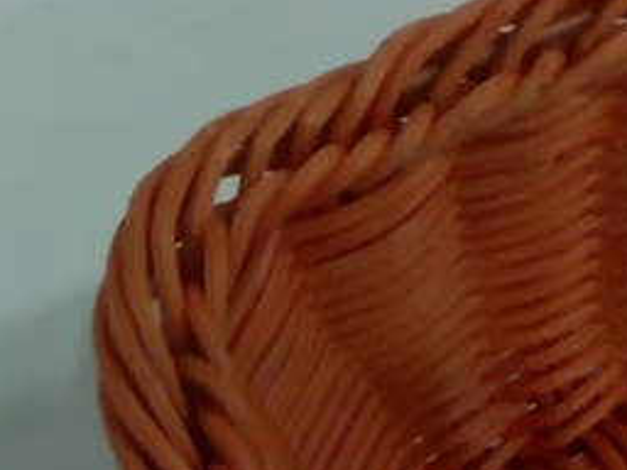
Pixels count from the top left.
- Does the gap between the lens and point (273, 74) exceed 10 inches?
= yes
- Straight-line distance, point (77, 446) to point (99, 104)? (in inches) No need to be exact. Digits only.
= 3
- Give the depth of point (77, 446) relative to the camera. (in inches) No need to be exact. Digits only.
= 13
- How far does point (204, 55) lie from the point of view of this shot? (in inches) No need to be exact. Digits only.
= 14
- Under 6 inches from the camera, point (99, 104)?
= no
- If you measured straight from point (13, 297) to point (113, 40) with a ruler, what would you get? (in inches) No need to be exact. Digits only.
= 3
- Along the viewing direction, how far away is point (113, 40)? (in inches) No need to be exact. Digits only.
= 14
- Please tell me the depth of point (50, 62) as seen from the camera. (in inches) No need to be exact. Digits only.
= 14
